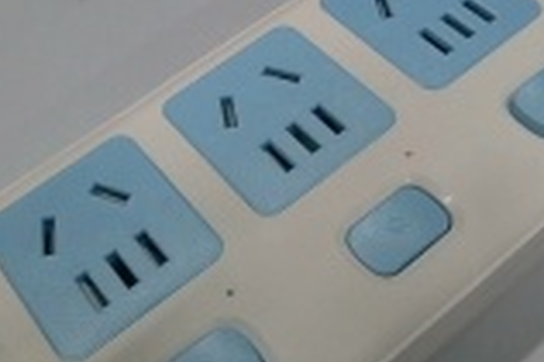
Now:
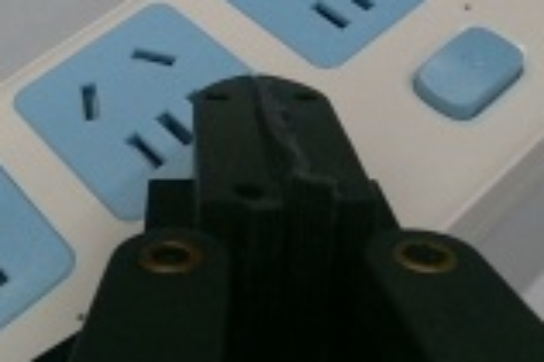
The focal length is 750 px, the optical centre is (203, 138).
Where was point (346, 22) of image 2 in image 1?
[449, 48]
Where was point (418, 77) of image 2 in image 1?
[513, 100]
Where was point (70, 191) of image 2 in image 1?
[216, 188]
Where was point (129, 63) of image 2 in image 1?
[261, 79]
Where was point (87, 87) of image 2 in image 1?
[226, 99]
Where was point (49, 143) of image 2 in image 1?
[196, 146]
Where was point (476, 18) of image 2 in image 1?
out of view
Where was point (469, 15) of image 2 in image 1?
out of view
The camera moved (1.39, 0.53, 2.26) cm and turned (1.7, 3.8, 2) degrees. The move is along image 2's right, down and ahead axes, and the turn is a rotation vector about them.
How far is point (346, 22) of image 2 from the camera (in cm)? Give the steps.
Match in image 1: (449, 48)
Lens distortion: small
With the camera's turn undone = (449, 48) rotated by (-1.7, -3.8, -2) degrees = (392, 65)
Shift in x = 392 − 346 = 46 px
Pixels from centre = 392 − 203 = 189 px
Depth = (focal length × move right − pixels from centre × move ahead) ÷ shift = (750 × 1.39 − 189 × 2.26) ÷ 46 = (1042.5 − 427.14) ÷ 46 = 615.36 ÷ 46 = 13.4 cm
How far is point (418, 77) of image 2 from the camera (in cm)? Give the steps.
Match in image 1: (513, 100)
Lens distortion: small
With the camera's turn undone = (513, 100) rotated by (-1.7, -3.8, -2) degrees = (455, 113)
Shift in x = 455 − 418 = 37 px
Pixels from centre = 455 − 203 = 252 px
Depth = (focal length × move right − pixels from centre × move ahead) ÷ shift = (750 × 1.39 − 252 × 2.26) ÷ 37 = (1042.5 − 569.52) ÷ 37 = 472.98 ÷ 37 = 12.8 cm
